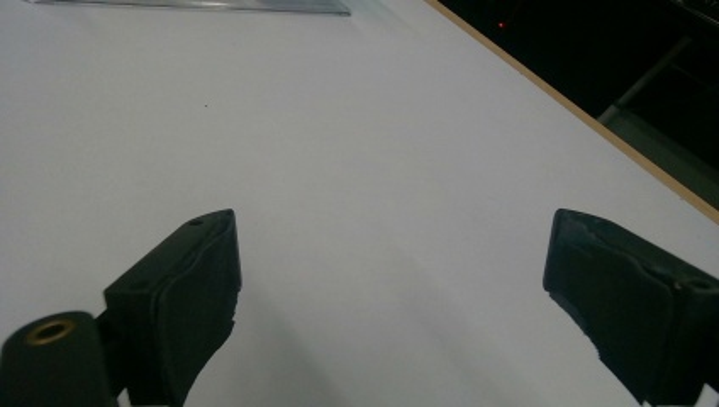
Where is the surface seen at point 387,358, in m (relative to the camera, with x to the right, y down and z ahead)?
(0.011, 0.062, 0.147)

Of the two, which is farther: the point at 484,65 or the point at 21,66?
the point at 484,65

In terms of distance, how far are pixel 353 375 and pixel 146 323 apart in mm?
98

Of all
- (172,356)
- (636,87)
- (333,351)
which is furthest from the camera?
(636,87)

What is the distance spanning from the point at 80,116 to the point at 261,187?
90 mm

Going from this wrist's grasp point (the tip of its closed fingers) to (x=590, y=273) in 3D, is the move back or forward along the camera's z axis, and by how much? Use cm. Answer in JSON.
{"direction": "back", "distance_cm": 3.3}

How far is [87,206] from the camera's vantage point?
0.477ft

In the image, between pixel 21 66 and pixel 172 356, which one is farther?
pixel 21 66

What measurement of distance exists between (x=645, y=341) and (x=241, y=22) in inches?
11.87

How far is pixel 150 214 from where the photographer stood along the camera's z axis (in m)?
0.15

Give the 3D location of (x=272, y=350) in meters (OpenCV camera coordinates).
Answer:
(-0.032, 0.054, 0.134)

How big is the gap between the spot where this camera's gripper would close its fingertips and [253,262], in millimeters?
70

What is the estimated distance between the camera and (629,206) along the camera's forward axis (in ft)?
0.98

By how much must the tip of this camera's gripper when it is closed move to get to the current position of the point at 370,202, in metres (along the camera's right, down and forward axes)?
(-0.002, -0.007, 0.089)

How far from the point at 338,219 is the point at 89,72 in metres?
0.15

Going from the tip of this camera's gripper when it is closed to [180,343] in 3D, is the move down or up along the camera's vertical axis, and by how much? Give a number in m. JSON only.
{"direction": "down", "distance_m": 0.018}

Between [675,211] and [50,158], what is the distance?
0.44m

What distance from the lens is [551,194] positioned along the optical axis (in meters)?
0.27

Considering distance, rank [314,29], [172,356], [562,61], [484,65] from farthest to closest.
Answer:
1. [562,61]
2. [484,65]
3. [314,29]
4. [172,356]

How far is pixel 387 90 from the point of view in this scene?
287 mm

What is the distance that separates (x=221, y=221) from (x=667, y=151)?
1.76 m

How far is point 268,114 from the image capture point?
0.22 meters

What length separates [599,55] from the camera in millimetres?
1411

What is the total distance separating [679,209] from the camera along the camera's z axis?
12.84 inches

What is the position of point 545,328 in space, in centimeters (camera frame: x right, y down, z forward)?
(9.4, 6.3, 18.5)

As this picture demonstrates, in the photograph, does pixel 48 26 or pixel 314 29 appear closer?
pixel 48 26

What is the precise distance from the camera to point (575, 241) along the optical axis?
0.08 metres
